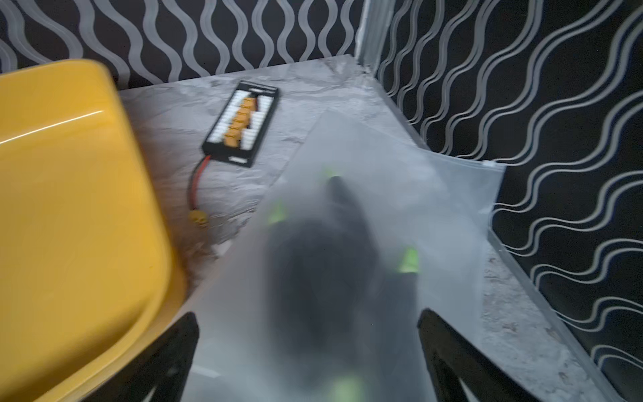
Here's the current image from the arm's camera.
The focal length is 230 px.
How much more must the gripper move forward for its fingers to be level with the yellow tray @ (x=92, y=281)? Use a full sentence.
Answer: In the gripper's forward direction, the gap from the tips to the yellow tray @ (x=92, y=281) measures 9.2 cm.
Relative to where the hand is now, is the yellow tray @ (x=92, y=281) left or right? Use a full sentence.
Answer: To reach the yellow tray @ (x=92, y=281), the hand has to go left.
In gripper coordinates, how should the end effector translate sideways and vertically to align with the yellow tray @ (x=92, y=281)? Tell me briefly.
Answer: You'd move 20.8 cm left and 7.3 cm down.
